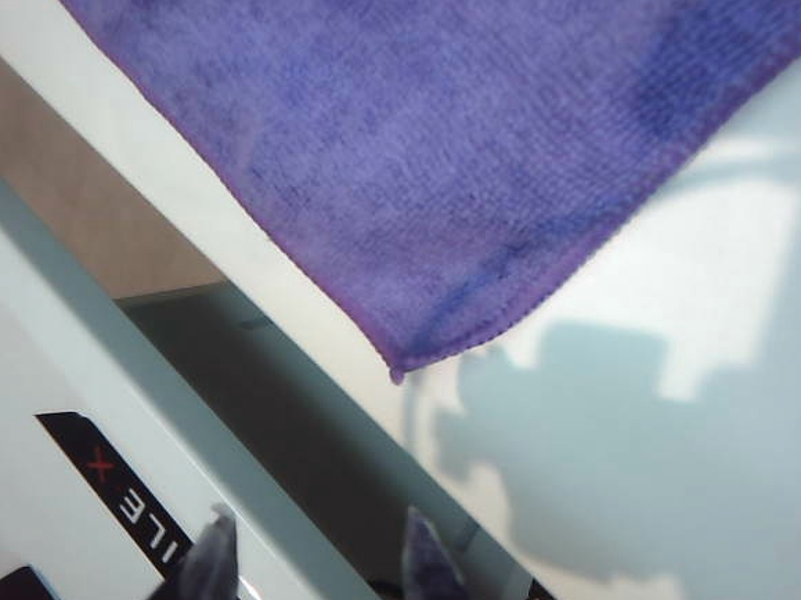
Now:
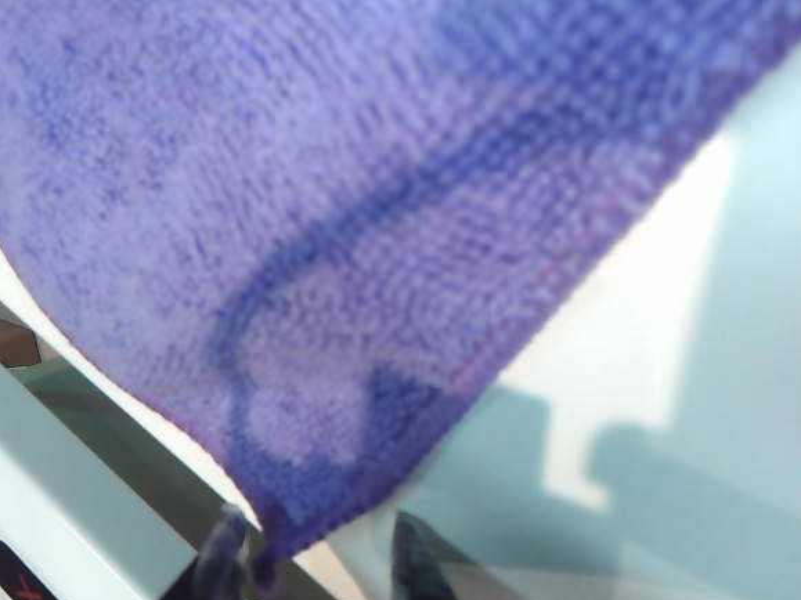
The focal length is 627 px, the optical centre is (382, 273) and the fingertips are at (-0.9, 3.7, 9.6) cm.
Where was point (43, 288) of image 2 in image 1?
[264, 197]
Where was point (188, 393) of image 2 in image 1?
[358, 275]
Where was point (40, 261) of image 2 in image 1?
[263, 179]
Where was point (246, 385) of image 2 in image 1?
[406, 270]
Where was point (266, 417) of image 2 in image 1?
[411, 297]
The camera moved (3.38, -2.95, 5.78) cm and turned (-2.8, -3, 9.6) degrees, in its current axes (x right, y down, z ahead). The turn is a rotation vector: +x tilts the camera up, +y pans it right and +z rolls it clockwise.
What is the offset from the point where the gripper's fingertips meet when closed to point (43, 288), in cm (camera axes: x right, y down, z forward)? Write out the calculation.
Same point in image 1: (264, 197)
Lens distortion: small
With the camera's turn undone = (264, 197) rotated by (2.8, 3, -9.6) degrees = (283, 185)
Shift in x = 283 − 43 = 240 px
Pixels from centre = 283 − 382 = -99 px
Depth = (focal length × move right − pixels from centre × move ahead) / shift = (627 × 3.38 − (-99) × 5.78) / 240 = (2119.26 − (-572.22)) / 240 = 2691.48 / 240 = 11.2 cm
Right of the camera = (x − centre x) × depth / focal length = (43 − 382) × 11.2 / 627 = -6.1 cm
Down from the camera = (y − centre y) × depth / focal length = (288 − 273) × 11.2 / 627 = 0.3 cm
From the fingertips = (right, down, depth) − fingertips = (-6.1, 0.3, 11.2) − (-0.9, 3.7, 9.6) = (-5.2, -3.4, 1.6) cm
Between the fingers? no
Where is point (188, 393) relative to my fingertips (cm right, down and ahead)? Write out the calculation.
Same point in image 1: (358, 275)
Lens distortion: small
With the camera's turn undone = (358, 275) rotated by (2.8, 3, -9.6) degrees = (389, 246)
Shift in x = 389 − 188 = 201 px
Pixels from centre = 389 − 382 = 7 px
Depth = (focal length × move right − pixels from centre × move ahead) / shift = (627 × 3.38 − 7 × 5.78) / 201 = (2119.26 − 40.46) / 201 = 2078.8 / 201 = 10.3 cm
Right of the camera = (x − centre x) × depth / focal length = (188 − 382) × 10.3 / 627 = -3.2 cm
Down from the camera = (y − centre y) × depth / focal length = (393 − 273) × 10.3 / 627 = 2.0 cm
From the fingertips = (right, down, depth) − fingertips = (-3.2, 2.0, 10.3) − (-0.9, 3.7, 9.6) = (-2.3, -1.7, 0.7) cm
Between the fingers? maybe
